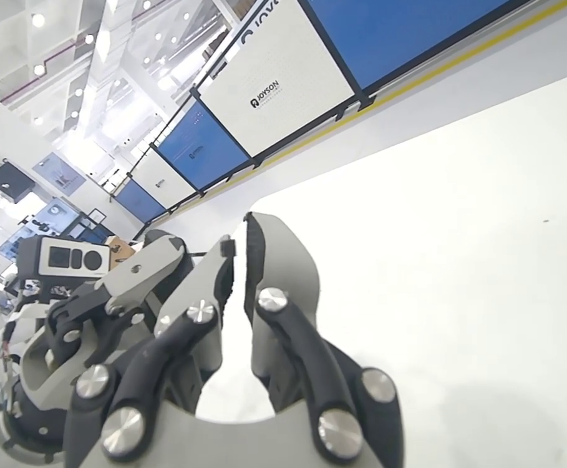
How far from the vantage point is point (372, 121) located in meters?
2.146

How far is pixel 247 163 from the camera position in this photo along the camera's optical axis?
324.6 cm

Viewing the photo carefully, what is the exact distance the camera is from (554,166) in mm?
303

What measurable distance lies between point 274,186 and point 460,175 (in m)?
2.166

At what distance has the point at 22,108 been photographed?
4628 mm

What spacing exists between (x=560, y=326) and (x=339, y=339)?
6.55 inches

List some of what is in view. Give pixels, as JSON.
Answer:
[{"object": "small black block", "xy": [229, 249]}]

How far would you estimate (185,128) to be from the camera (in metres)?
3.116

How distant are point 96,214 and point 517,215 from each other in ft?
17.206

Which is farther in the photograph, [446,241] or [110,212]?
[110,212]

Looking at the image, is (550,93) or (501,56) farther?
(501,56)

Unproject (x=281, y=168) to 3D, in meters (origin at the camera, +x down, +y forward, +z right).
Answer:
(-0.586, 2.635, -0.018)

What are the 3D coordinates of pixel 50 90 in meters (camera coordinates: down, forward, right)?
(-2.736, 4.791, -4.400)

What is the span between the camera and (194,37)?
18.447 feet

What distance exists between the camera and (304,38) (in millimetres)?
2216

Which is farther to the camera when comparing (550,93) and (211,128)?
(211,128)

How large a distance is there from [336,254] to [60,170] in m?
5.635

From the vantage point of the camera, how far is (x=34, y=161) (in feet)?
13.826
